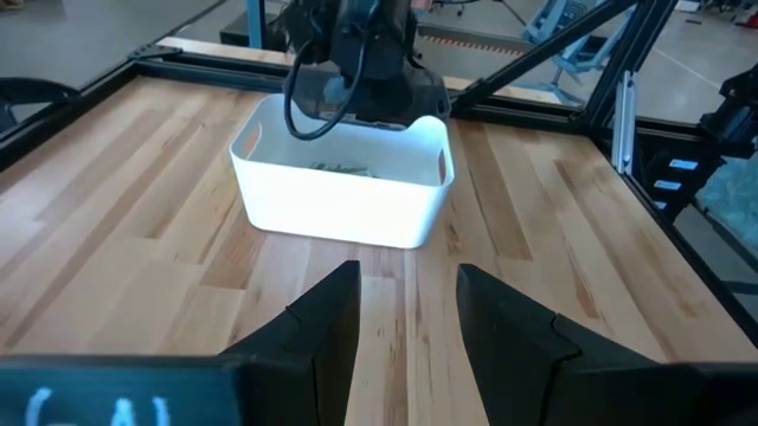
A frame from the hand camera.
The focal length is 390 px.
gripper lateral delta to the bin at (345,195) (meters; count right as positive): -0.041
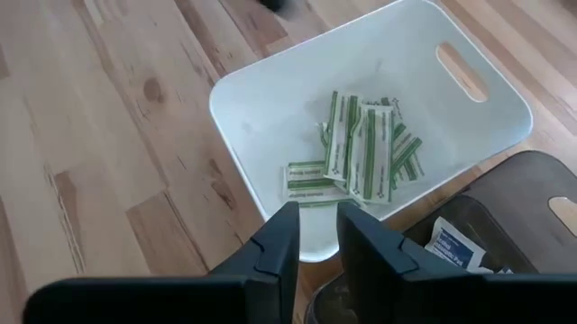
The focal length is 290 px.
gripper lateral delta to the white bin at (271,117) (meters; use signs: + is right): -0.031
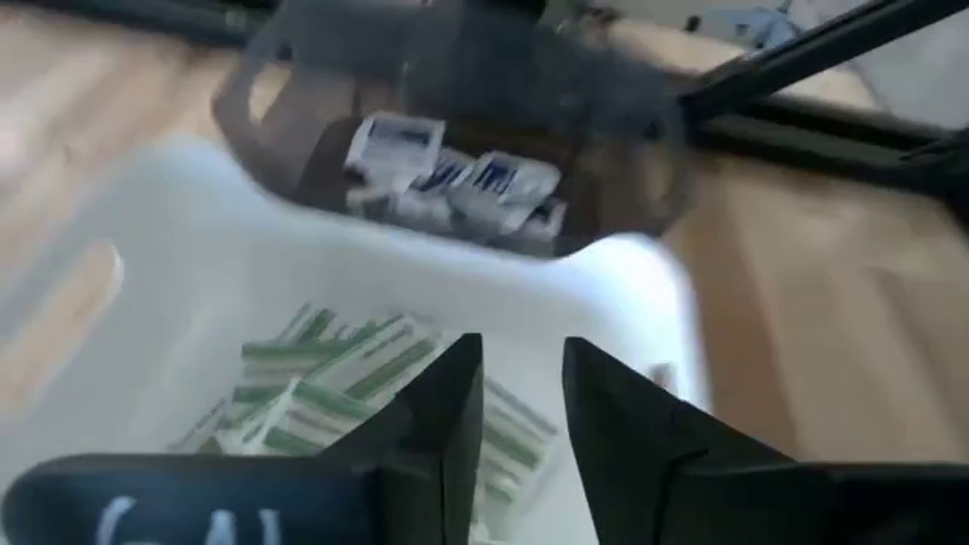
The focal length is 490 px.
gripper lateral delta to the dark bin at (453,91) (meters; use signs: + is right): -0.033
